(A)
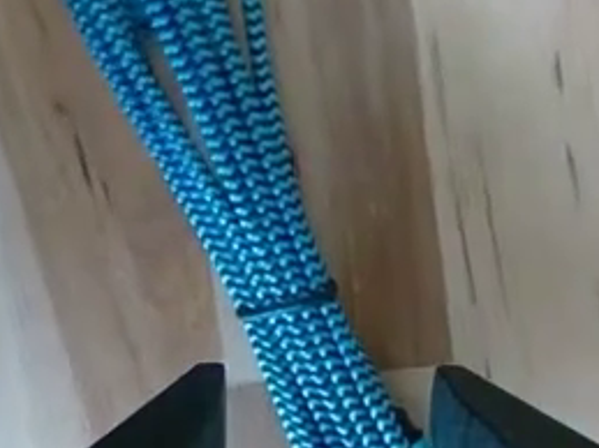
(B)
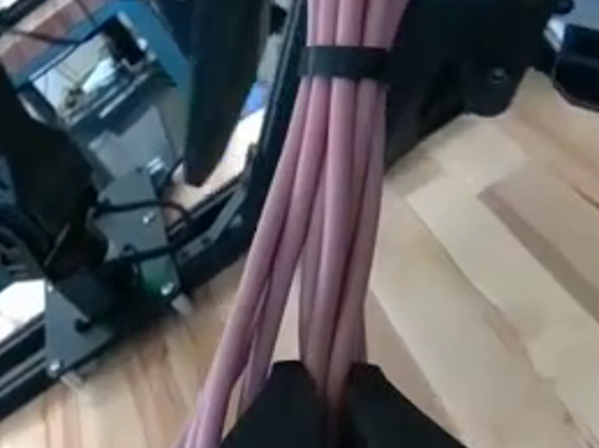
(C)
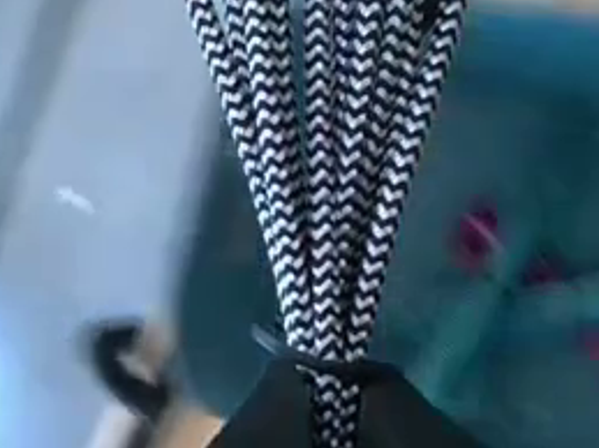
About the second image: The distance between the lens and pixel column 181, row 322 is 0.559 meters.
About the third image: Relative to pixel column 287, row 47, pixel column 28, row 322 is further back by 1.768 meters.
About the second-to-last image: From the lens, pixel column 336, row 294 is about 0.101 meters away.
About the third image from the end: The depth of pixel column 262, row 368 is 0.134 meters.
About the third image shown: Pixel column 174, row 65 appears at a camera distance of 1.692 meters.
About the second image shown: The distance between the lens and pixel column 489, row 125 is 0.541 meters.
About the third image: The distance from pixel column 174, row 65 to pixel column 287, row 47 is 1.650 meters.
